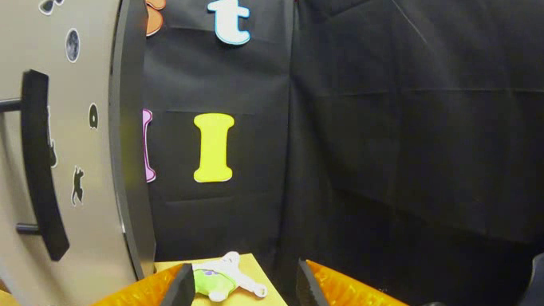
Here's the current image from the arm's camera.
**Looking at this photo, what's the depth of the small soft toy at pixel column 222, row 280? Use a full sentence.**
The depth of the small soft toy at pixel column 222, row 280 is 619 mm.

**Looking at this photo, what's the depth of the point at column 244, row 162? Use a full sentence.**
The depth of the point at column 244, row 162 is 1008 mm.

**Looking at this photo, what's the depth of the point at column 234, row 43? Use a full sentence.**
The depth of the point at column 234, row 43 is 923 mm.

**Looking at this photo, what's the depth of the point at column 151, row 64? Use a full sentence.**
The depth of the point at column 151, row 64 is 791 mm.

